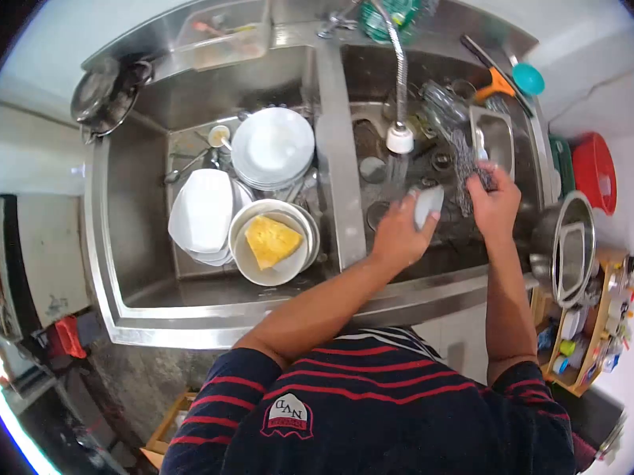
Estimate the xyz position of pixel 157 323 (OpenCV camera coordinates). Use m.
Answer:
(-0.315, 0.164, 0.380)

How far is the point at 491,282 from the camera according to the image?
318 mm

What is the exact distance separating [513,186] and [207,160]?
762 mm

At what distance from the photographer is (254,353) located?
0.311m

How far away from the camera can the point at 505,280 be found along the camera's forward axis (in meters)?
0.284

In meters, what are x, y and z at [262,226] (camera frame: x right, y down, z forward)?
(-0.112, -0.022, 0.491)

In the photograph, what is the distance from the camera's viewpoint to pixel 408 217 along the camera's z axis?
0.386 m

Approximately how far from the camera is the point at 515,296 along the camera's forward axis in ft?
0.903

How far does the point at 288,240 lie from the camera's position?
491 mm

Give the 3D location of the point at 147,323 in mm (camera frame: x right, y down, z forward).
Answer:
(-337, 164, 374)

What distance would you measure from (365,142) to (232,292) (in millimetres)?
578

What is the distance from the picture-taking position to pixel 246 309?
428 mm

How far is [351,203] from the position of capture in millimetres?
409

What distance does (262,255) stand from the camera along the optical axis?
0.497m
